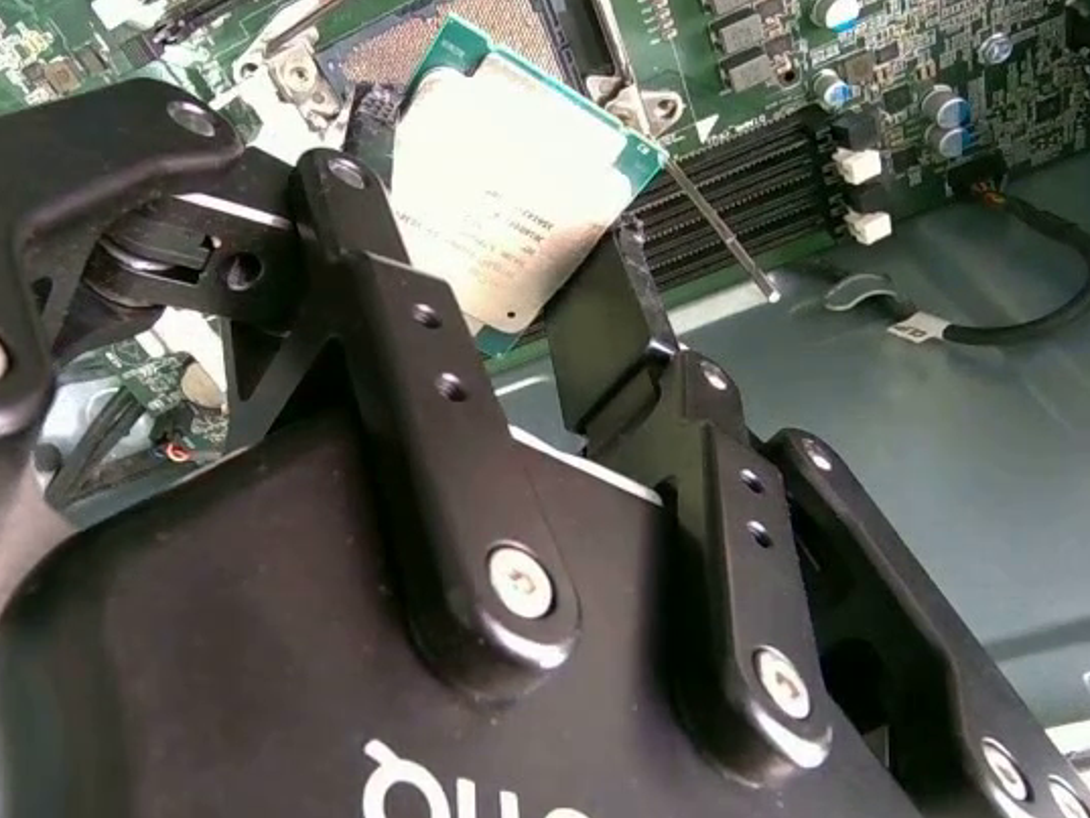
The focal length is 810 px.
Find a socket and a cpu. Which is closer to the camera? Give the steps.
Socket: at (516, 11), depth ≈ 19.7 cm
Cpu: at (522, 185), depth ≈ 14.7 cm
Comparison: 14.7 < 19.7
Answer: cpu
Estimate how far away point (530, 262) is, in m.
0.157
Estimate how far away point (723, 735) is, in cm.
7.2
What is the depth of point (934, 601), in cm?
10.6
